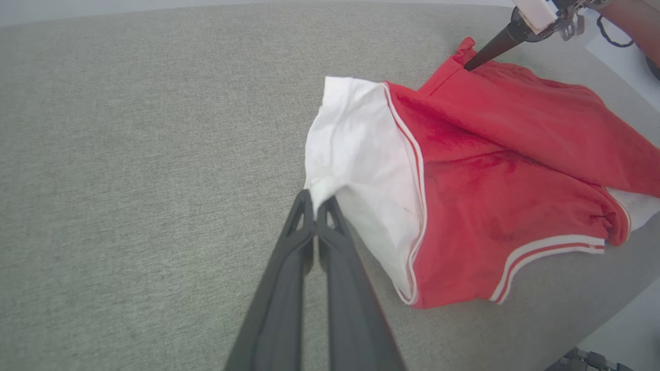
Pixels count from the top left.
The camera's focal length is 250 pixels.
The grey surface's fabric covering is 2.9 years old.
(1) How much distance separates the camera from the point at x=546, y=332?
Solution: Roughly 8.0 inches
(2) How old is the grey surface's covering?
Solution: 2.9 years
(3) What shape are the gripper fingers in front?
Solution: They are long and narrow, tapering to a point.
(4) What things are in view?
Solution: A red and white garment, a grey fabric surface, gripper fingers at the bottom, and part of another robot arm at the top right.
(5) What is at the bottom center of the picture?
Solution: Dark gripper fingers
